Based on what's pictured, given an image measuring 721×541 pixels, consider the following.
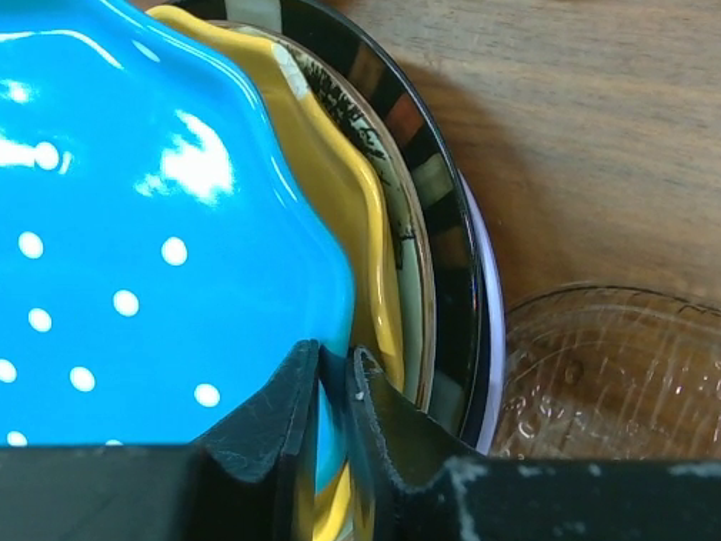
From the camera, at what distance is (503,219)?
0.209 metres

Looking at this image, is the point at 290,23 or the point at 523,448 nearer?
the point at 290,23

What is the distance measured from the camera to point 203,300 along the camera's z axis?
15.2cm

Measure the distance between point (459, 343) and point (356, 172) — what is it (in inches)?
2.23

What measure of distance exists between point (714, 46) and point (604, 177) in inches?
1.87

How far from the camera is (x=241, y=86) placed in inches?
5.34

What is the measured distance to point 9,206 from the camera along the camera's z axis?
15.8cm

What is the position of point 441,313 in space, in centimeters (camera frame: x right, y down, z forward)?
(2.3, 1.2, 16.4)

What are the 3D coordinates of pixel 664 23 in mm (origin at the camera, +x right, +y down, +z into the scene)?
(95, -77, 179)

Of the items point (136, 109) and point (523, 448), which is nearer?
point (136, 109)

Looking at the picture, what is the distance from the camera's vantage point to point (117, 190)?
0.152 m

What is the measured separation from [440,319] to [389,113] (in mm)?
64

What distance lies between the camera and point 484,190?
8.34 inches

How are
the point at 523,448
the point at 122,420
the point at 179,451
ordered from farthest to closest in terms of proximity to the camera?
the point at 523,448
the point at 122,420
the point at 179,451

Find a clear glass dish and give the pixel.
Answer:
(640, 377)

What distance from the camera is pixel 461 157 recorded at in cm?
21.5

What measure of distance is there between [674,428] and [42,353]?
0.204 metres

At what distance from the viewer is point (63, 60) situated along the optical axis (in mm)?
147
